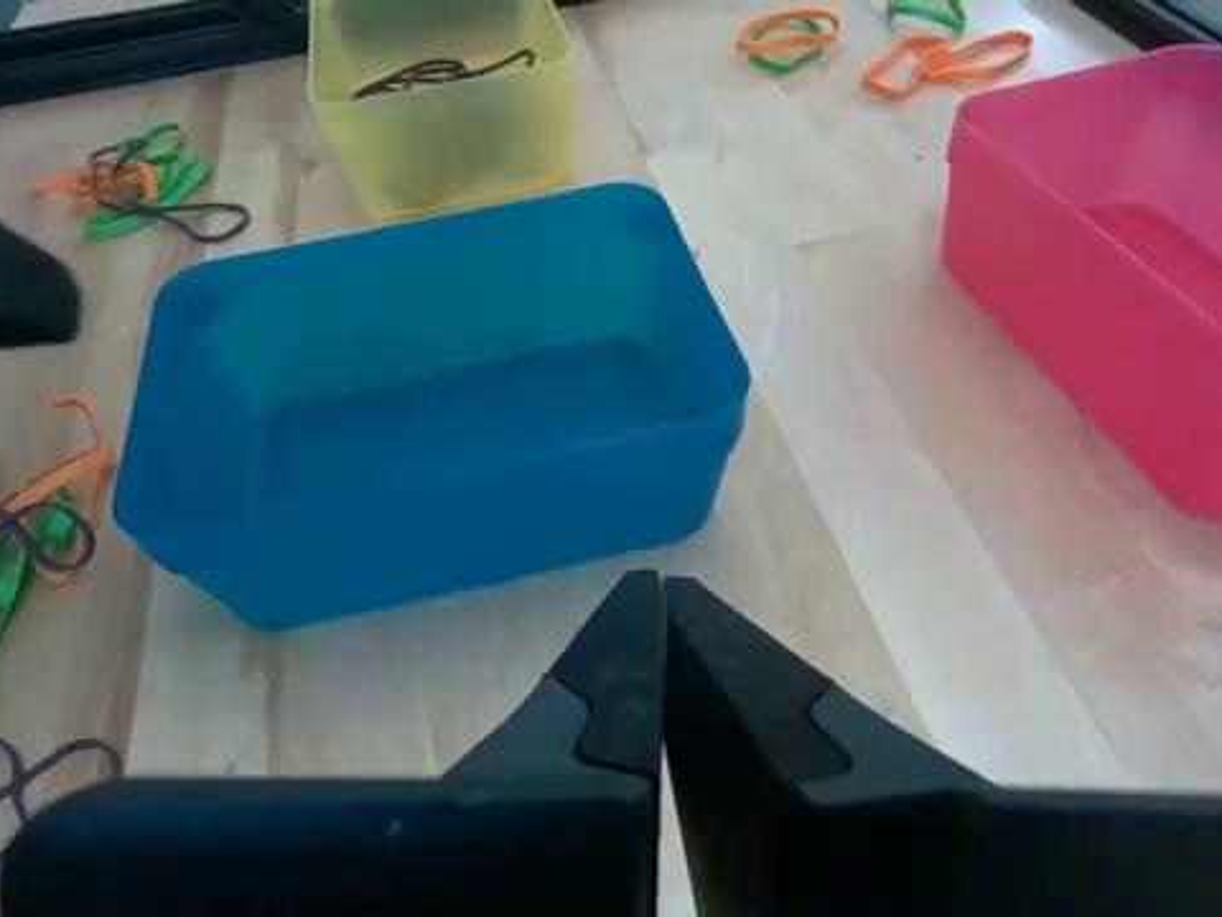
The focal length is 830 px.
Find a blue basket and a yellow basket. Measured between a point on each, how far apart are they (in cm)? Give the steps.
Blue basket: at (441, 403), depth ≈ 33.8 cm
Yellow basket: at (451, 143), depth ≈ 40.1 cm
Offset in the image plane ≈ 13.1 cm
Depth offset = 40.1 - 33.8 = 6.3 cm
Straight-line distance = √(offset in the image plane² + depth offset²) = √(13.1² + 6.3²) = 14.5 cm
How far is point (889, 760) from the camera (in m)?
0.061
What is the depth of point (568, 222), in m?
0.315
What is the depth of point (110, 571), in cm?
29.8
